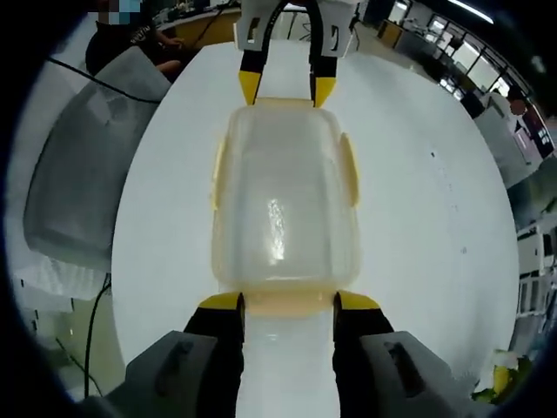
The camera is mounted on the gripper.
[INFO] lens-to-surface at [227, 76] distance: 31.4 centimetres
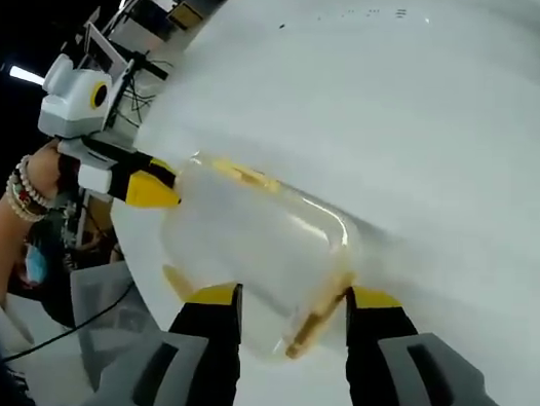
[INFO] lens-to-surface at [413, 135] distance: 15.1 centimetres
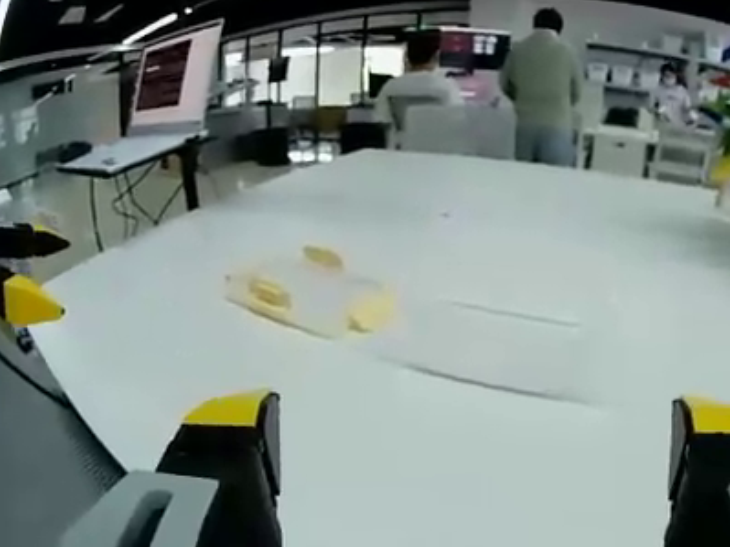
[INFO] lens-to-surface at [593, 48] distance: 415.9 centimetres
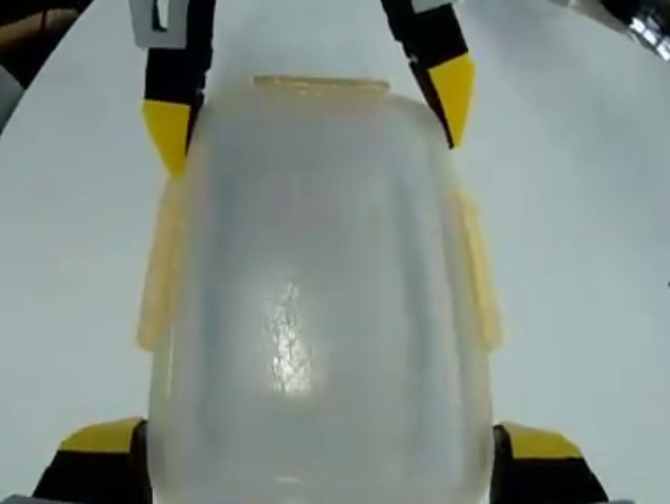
[INFO] lens-to-surface at [462, 86] distance: 14.0 centimetres
